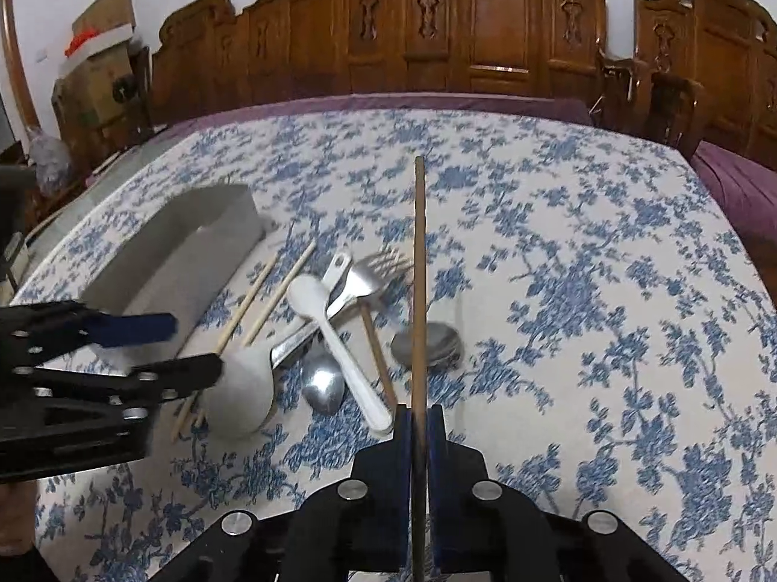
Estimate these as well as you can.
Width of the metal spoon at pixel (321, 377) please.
3.1 centimetres

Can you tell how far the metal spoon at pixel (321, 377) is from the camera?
23.7 centimetres

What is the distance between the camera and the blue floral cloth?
22.2 centimetres

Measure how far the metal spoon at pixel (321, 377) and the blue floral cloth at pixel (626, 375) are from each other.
20.4 centimetres

